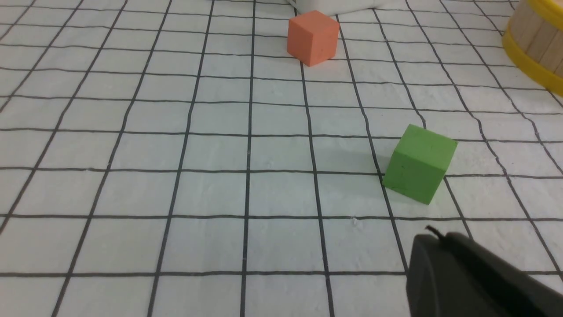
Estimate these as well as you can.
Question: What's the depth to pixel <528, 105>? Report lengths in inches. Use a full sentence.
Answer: In this image, the depth of pixel <528, 105> is roughly 14.3 inches.

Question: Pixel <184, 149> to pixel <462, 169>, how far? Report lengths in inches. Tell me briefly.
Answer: As the crow flies, pixel <184, 149> to pixel <462, 169> is 8.2 inches.

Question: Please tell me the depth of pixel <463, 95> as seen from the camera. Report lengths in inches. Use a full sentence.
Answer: In this image, the depth of pixel <463, 95> is roughly 14.4 inches.

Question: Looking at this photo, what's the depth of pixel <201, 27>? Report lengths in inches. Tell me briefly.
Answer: The camera is separated from pixel <201, 27> by 16.7 inches.

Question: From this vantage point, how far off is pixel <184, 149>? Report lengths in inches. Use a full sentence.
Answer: From the look of it, pixel <184, 149> is 11.5 inches from the camera.

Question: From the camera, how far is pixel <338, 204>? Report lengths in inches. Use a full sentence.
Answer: From the viewpoint of this photo, pixel <338, 204> is 10.5 inches away.

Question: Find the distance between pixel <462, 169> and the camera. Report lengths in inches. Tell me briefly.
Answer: Measured from the camera, pixel <462, 169> is 11.7 inches away.

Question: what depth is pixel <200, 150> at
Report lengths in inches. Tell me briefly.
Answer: The depth of pixel <200, 150> is 11.5 inches.

